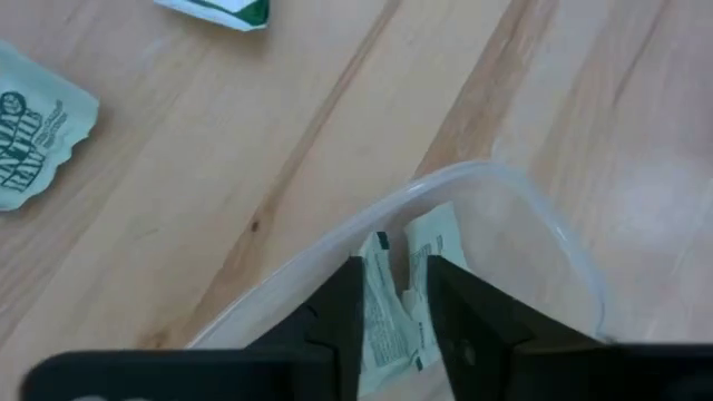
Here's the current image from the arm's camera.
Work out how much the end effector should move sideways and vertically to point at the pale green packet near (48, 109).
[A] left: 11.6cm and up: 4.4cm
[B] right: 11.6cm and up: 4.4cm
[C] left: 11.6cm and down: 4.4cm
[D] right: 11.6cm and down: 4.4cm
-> A
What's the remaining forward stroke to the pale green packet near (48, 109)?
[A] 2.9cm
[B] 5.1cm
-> A
